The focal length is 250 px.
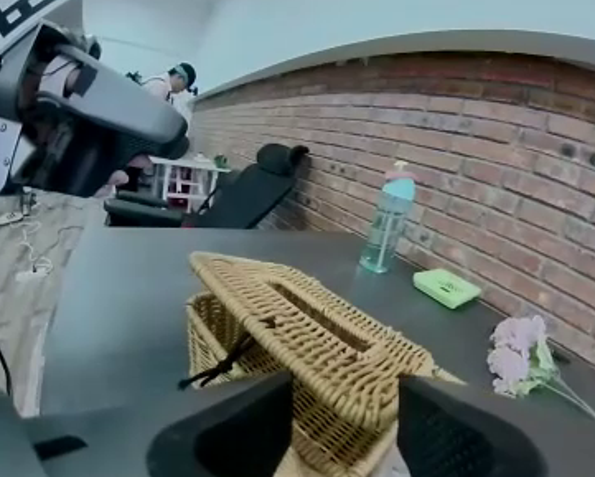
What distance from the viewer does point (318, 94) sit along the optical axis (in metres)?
1.14

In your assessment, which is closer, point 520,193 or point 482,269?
point 520,193

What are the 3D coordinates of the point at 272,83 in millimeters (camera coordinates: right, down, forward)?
(-193, -1019, 1536)

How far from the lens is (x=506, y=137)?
0.48 meters

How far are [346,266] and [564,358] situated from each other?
0.56m

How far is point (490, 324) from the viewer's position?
0.42 m

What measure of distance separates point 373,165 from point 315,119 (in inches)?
18.22

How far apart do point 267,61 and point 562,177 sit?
1.52 meters

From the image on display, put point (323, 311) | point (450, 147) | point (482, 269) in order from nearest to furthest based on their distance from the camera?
1. point (323, 311)
2. point (482, 269)
3. point (450, 147)

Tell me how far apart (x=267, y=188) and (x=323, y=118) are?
42.1 centimetres

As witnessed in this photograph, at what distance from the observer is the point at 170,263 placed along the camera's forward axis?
0.44m

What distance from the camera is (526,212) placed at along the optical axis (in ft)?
1.47

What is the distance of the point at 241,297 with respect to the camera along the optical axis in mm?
146

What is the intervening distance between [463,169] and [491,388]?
1.876 feet

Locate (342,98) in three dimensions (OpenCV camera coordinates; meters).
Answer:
(0.174, -0.616, 1.004)

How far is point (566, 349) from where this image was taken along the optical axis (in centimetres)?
34.1

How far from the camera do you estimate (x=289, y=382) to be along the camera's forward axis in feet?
0.30

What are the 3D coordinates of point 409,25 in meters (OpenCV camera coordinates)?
(0.303, -0.656, 0.576)

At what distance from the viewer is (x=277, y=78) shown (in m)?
1.49

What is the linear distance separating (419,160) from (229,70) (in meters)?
1.92

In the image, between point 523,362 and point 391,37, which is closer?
point 523,362

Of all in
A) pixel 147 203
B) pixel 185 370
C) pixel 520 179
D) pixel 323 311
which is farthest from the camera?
pixel 147 203
